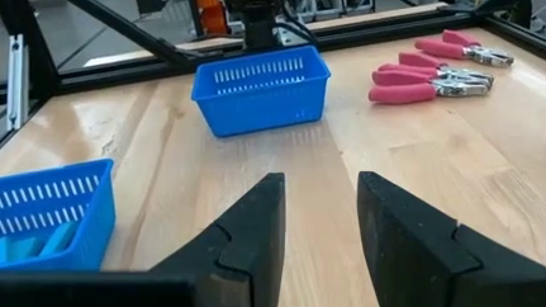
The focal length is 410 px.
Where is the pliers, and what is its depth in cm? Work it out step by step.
Position in the image: (457, 46)
Endpoints: (420, 39), (510, 54)
Size in pixels = √((510 − 420)² + (54 − 39)²) = 91 px
Real size ≈ 12.2 cm
Depth = focal length × real size / size in pixels = 410 × 12.2 / 91 = 55.0 cm
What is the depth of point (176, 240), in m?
0.332
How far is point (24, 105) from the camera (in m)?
0.600
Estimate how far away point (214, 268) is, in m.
0.059
